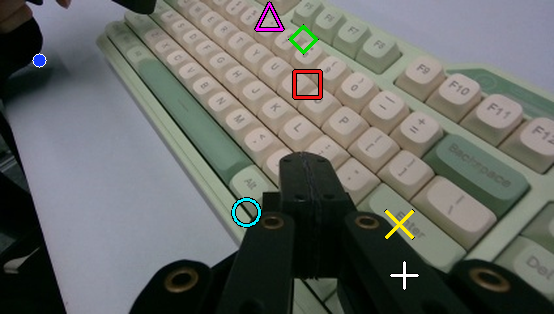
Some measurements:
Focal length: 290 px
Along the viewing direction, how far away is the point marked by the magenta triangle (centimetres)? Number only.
20.0
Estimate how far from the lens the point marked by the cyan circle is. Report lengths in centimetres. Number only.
13.7
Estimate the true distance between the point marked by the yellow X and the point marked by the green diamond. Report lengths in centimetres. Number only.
12.1
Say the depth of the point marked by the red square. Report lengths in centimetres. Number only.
15.8
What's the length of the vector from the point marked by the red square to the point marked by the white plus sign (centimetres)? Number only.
12.4
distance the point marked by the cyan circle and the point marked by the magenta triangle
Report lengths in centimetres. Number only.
14.1
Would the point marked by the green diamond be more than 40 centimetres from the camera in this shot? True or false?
false
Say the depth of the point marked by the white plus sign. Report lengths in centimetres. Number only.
5.1
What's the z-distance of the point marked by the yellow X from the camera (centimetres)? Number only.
11.5
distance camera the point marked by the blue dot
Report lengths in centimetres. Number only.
27.6
